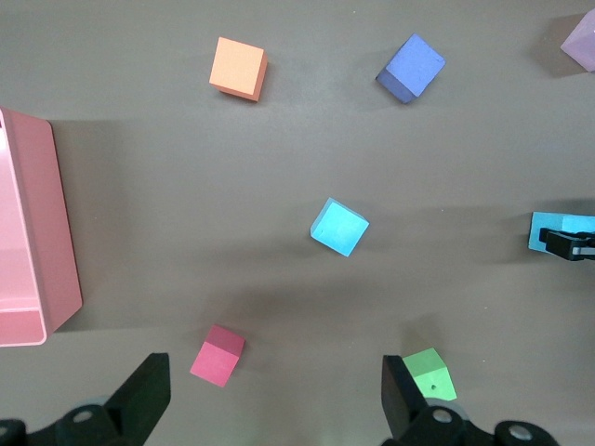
1. Give me the depth of the surface at 51,363.
[a] 171.8 cm [b] 61.1 cm [c] 288.1 cm [d] 102.4 cm
[b]
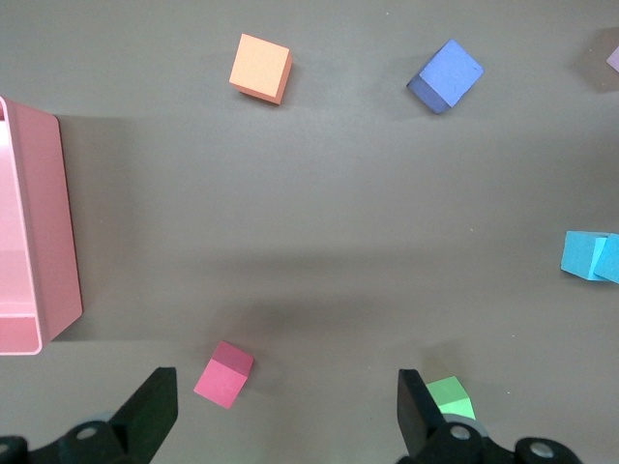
2. Give me the depth of the blue blocks at 590,255.
[a] 105.5 cm [b] 51.0 cm
[b]
